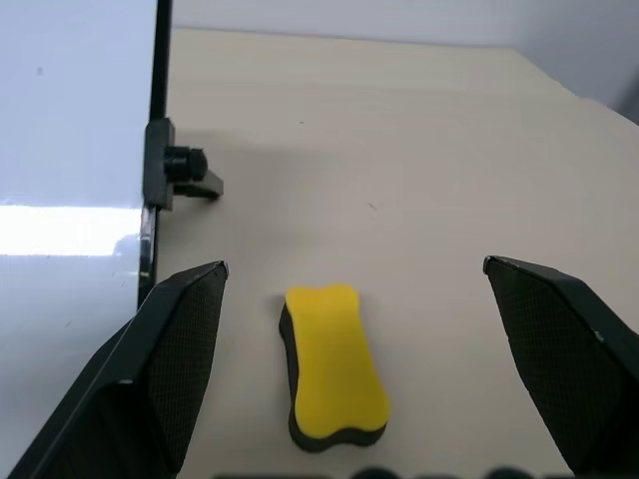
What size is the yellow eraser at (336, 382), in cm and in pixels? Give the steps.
Physical span ~ 6.4 cm
Endpoints: (327, 287), (342, 442)
Span in pixels = sqrt((342 - 327)**2 + (442 - 287)**2) = 156 px
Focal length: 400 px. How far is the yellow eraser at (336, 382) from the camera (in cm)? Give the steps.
Depth = focal length * physical span / span in pixels = 400 * 6.4 / 156 = 16.4 cm
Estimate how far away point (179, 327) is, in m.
0.071
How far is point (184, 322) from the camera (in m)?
0.073
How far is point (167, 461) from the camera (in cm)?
6.7
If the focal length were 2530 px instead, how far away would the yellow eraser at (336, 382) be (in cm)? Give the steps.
Depth = focal length * physical span / span in pixels = 2530 * 6.4 / 156 = 103.8 cm
